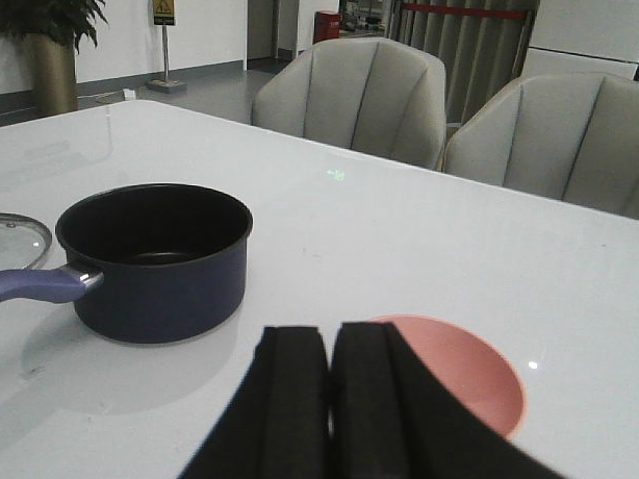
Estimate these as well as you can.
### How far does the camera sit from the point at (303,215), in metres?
0.713 metres.

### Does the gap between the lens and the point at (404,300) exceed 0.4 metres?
Yes.

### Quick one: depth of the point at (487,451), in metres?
0.070 metres.

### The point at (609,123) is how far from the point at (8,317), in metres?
1.069 metres.

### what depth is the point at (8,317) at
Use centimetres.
47.1 centimetres.

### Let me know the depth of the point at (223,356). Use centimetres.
44.7 centimetres.

